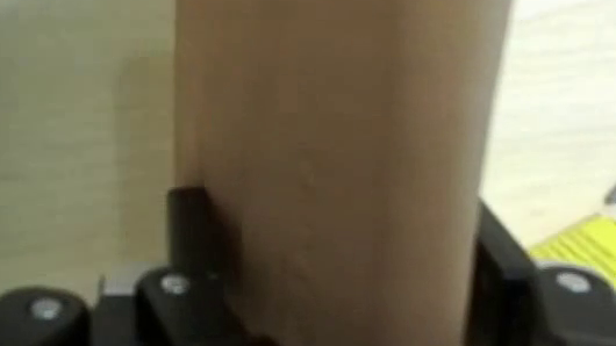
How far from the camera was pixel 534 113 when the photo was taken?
0.822 ft

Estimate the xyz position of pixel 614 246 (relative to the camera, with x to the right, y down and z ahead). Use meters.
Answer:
(0.085, 0.021, 0.260)

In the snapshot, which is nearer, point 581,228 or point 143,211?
point 143,211

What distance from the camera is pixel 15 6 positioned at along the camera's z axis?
19.6 centimetres

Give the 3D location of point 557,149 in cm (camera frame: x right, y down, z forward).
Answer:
(7.0, -0.7, 25.8)

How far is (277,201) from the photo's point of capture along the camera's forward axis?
0.140 m

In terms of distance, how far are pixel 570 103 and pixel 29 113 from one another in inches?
5.86

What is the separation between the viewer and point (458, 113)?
112 millimetres

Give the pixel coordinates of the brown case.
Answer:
[319,44]

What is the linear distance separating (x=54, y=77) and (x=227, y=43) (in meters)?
0.079

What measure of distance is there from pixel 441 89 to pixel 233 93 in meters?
0.047

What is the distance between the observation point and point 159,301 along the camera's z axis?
0.119 m

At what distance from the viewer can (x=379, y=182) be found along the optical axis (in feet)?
0.390

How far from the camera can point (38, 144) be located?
213 mm

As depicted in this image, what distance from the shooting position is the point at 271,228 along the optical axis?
0.143 metres

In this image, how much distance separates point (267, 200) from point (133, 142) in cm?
8.7

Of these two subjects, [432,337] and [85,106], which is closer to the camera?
[432,337]

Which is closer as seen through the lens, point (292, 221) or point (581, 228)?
point (292, 221)
